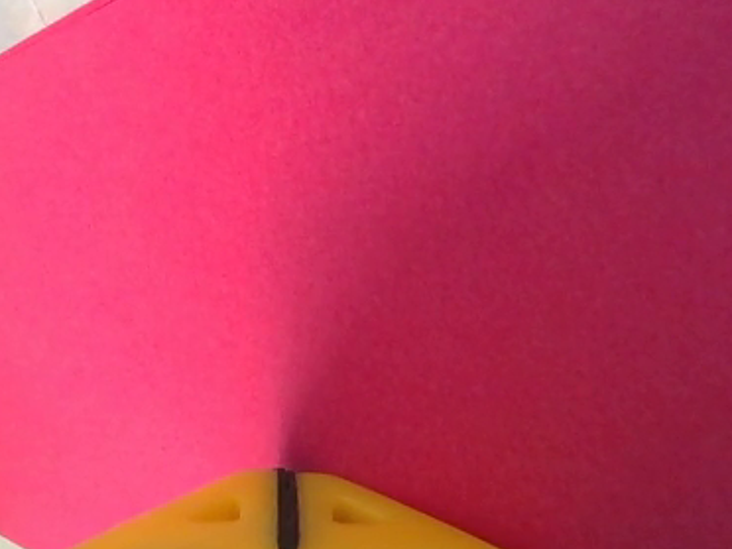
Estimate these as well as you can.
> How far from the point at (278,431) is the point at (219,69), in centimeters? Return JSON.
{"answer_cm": 4.3}
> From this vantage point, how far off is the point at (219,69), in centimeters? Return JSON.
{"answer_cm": 8.0}
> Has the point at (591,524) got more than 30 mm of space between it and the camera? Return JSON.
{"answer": true}
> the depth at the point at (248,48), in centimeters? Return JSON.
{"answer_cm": 7.6}
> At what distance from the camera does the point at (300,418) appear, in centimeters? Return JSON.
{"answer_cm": 9.0}
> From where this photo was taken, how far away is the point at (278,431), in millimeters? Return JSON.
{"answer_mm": 94}
